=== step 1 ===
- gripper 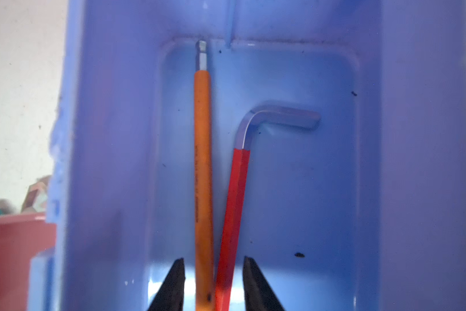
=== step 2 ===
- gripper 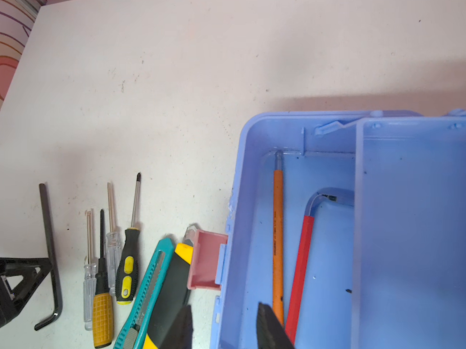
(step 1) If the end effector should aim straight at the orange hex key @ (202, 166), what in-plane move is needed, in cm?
0.4 cm left, 3.0 cm up
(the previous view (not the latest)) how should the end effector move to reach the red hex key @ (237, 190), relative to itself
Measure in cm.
1.8 cm right, 1.7 cm up, 3.8 cm forward
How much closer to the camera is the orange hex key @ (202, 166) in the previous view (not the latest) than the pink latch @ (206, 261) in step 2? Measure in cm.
10.5 cm
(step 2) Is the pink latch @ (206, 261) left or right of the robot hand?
left
